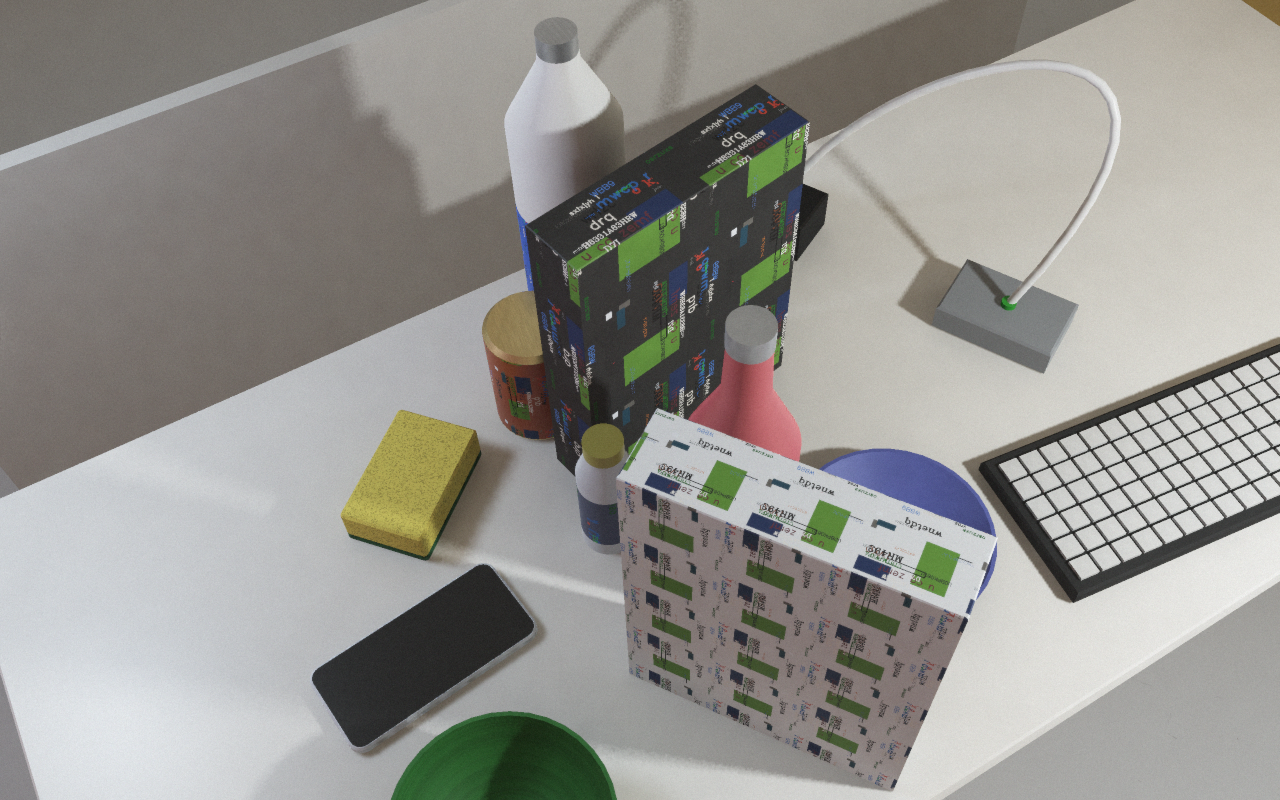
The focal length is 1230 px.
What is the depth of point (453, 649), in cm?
90.0
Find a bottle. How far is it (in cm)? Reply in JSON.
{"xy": [600, 486], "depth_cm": 87.8}
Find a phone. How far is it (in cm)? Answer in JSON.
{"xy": [422, 657], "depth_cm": 89.7}
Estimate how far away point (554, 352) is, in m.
0.871
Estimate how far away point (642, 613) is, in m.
0.801
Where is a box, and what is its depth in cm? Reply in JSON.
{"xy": [790, 594], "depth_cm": 68.9}
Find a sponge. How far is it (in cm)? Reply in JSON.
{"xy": [412, 485], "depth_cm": 95.4}
